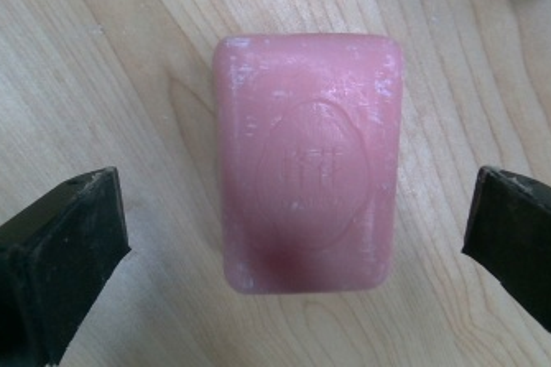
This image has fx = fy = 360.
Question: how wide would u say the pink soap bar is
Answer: 0.049 m

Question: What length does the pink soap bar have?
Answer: 0.072 m

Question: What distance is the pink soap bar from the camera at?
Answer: 0.097 m

